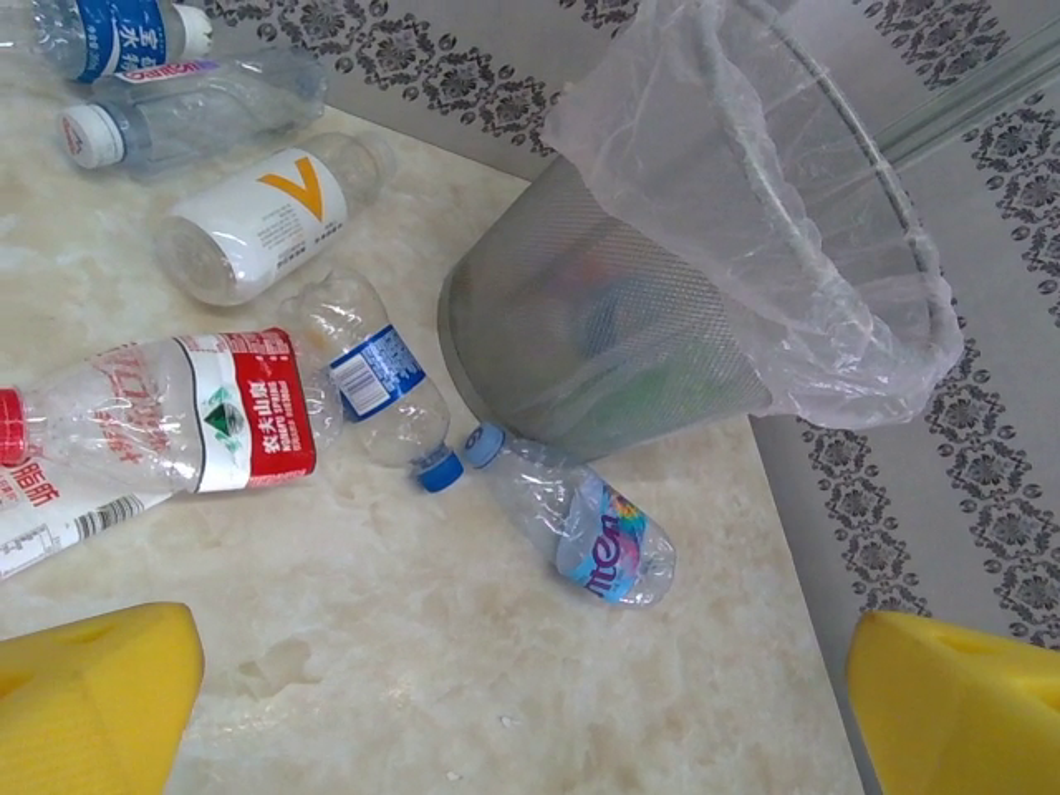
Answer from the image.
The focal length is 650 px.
In a per-half count of items, which half's total, right or left, does the white-labelled bottle @ 234,239 add to?
[A] left [B] right

[A] left

Taking horizontal pixel position as a number rising toward the right, does the white-labelled bottle @ 234,239 score higher than the blue cap @ 484,443?
[A] yes [B] no

[B] no

Cutting away the image from the top down, is the white-labelled bottle @ 234,239 gone before the blue cap @ 484,443?
[A] yes [B] no

[A] yes

